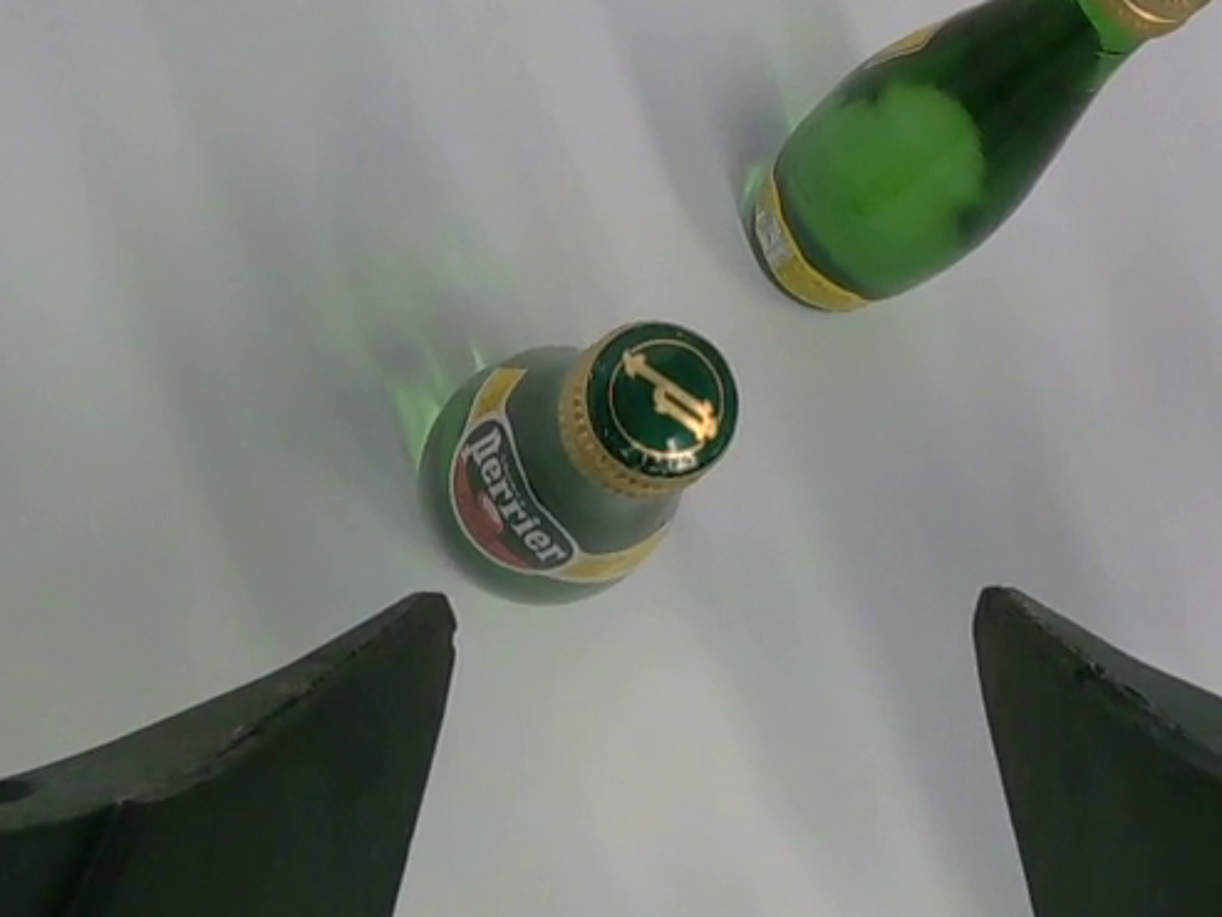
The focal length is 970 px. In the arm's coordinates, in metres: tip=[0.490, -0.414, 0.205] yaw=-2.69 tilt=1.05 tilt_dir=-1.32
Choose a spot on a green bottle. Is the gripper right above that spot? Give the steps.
Green bottle: at (925, 147)
Spot straight below the gripper: (539, 622)
Gap right in the image ~ 0.087 m
Gap up in the image ~ 0.128 m
Image right, in the arm's axes = (cos(yaw), sin(yaw)) = (cos(-2.69), sin(-2.69)) = (-0.900, -0.436)
Image up, in the arm's axes = (-sin(yaw), cos(yaw)) = (0.436, -0.900)
Move = gap right * image right + gap up * image up = 0.087 * (-0.900, -0.436) + 0.128 * (0.436, -0.900) = (-0.022, -0.153) m
Goal = tip + move = (0.490, -0.414) + (-0.022, -0.153) = (0.468, -0.567) m
Length of the move = sqrt((-0.022)**2 + (-0.153)**2) = 0.155 m
Lined up (within 0.02 m)? 0.155 >= 0.02, so no
